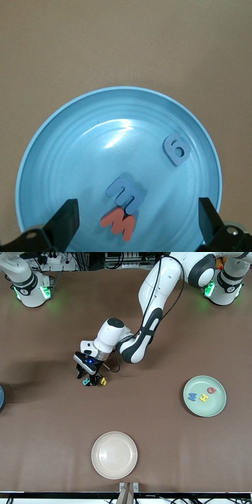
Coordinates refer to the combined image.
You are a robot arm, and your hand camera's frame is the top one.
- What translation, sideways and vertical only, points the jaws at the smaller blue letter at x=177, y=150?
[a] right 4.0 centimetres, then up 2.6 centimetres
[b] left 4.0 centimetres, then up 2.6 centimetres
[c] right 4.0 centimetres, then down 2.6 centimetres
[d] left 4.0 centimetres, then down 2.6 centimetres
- a
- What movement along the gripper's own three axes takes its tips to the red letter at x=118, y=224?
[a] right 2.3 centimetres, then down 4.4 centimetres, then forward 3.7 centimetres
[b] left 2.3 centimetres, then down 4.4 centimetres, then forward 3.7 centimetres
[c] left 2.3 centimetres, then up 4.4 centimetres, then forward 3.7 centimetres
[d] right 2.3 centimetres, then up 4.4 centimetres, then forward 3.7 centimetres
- b
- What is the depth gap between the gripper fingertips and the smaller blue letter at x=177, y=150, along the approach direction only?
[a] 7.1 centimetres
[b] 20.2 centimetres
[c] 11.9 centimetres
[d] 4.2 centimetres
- a
